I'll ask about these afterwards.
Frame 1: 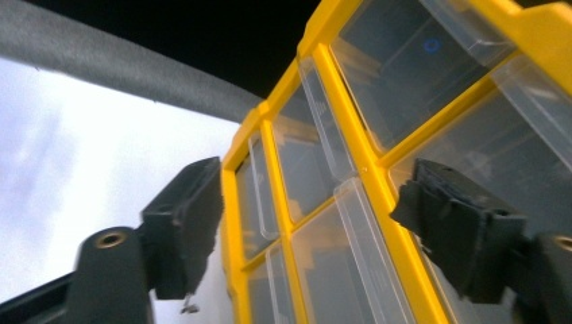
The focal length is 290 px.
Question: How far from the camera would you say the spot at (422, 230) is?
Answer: ~0.091 m.

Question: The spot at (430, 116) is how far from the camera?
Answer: ~0.152 m.

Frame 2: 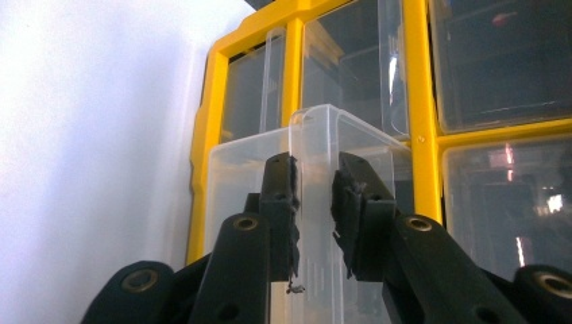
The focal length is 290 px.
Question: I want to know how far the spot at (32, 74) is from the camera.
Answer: ~0.197 m.

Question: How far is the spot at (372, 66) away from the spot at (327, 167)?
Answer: ~0.128 m.

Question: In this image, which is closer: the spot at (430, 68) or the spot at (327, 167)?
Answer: The spot at (327, 167).

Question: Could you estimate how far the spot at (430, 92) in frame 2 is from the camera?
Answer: ~0.164 m.

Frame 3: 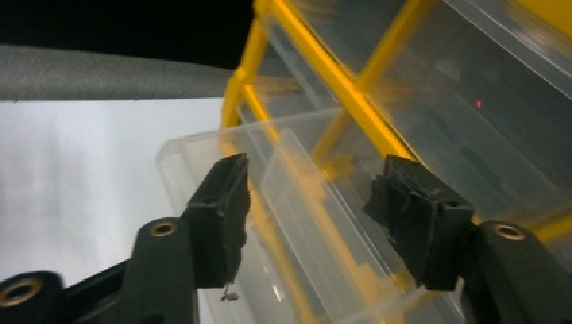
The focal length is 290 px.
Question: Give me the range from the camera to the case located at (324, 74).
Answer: ~0.212 m.

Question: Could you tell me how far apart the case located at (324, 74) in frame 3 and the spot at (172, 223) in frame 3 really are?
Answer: ~0.171 m.

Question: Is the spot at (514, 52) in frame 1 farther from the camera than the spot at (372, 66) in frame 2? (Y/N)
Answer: N.

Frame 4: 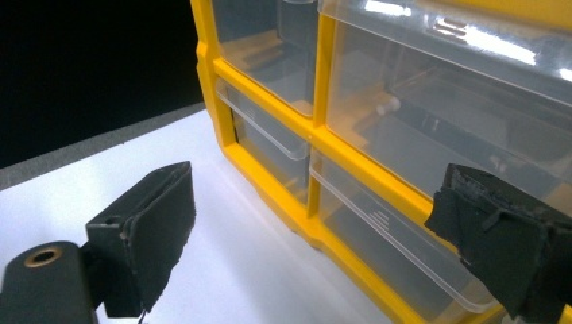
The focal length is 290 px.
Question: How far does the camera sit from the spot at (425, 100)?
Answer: ~0.118 m.

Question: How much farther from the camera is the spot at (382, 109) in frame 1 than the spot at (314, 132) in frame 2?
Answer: 0.079 m.

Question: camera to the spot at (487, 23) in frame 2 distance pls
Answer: ~0.160 m.

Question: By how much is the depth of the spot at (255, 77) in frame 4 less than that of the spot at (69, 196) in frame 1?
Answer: 0.065 m.

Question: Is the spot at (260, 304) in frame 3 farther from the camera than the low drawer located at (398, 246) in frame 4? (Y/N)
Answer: Y.

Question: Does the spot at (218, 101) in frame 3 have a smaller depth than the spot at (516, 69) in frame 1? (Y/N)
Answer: N.

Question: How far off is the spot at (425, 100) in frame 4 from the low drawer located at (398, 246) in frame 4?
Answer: ~0.074 m.

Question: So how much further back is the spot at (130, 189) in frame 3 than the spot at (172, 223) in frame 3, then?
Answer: ~0.253 m.

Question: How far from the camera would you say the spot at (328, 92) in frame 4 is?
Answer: ~0.158 m.

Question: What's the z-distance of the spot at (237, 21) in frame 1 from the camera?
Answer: ~0.998 m.

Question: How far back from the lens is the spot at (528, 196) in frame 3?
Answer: ~0.129 m.

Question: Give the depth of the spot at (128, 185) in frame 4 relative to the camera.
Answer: ~0.307 m.

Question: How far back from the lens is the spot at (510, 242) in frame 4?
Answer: ~0.067 m.

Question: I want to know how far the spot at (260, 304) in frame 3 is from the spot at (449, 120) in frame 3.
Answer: ~0.246 m.

